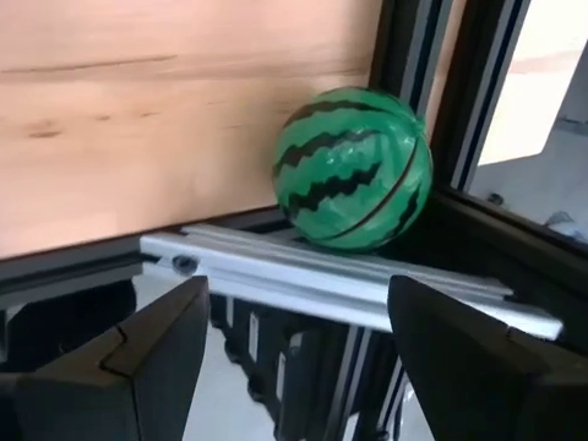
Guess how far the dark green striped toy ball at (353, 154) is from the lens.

12.7 cm

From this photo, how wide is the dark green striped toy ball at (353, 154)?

5.4 cm

